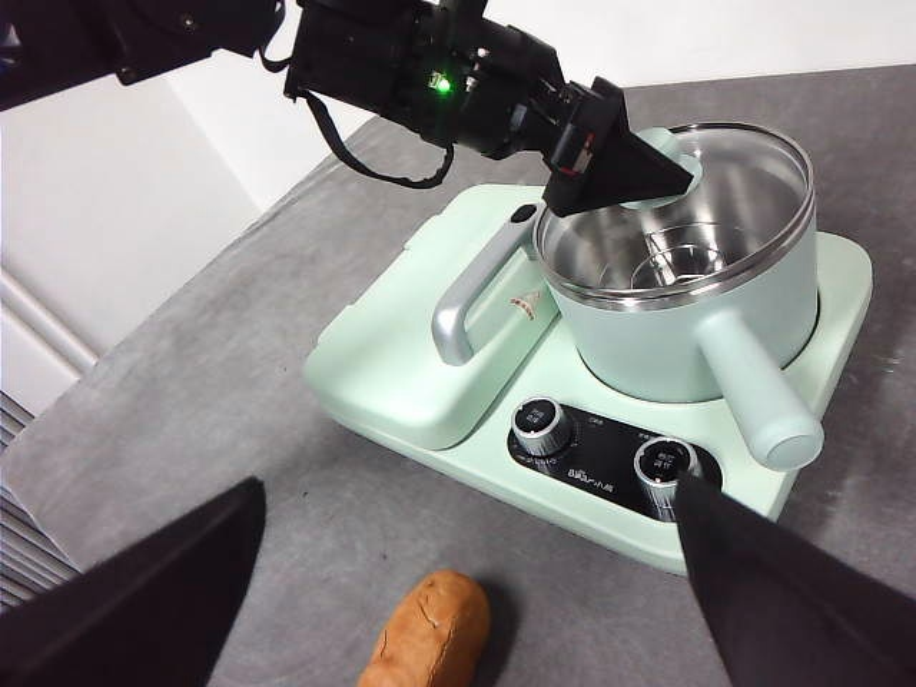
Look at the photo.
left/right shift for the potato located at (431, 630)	left by 2.2 cm
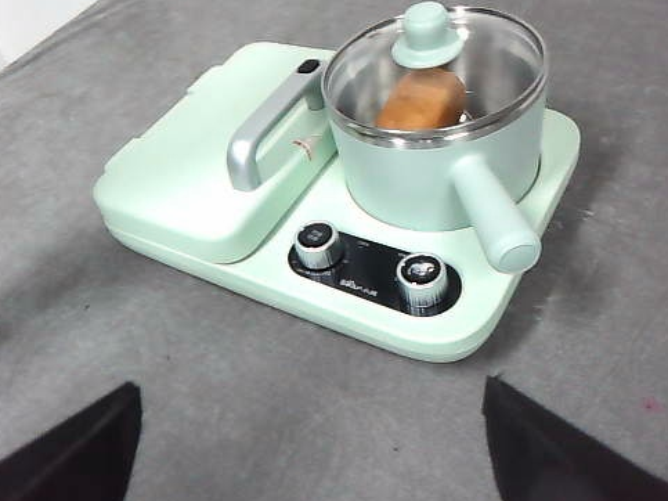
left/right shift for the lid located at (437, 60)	right by 8.6 cm
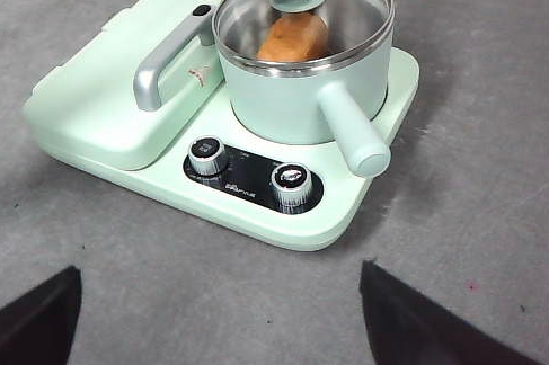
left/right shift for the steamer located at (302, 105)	right by 6.9 cm
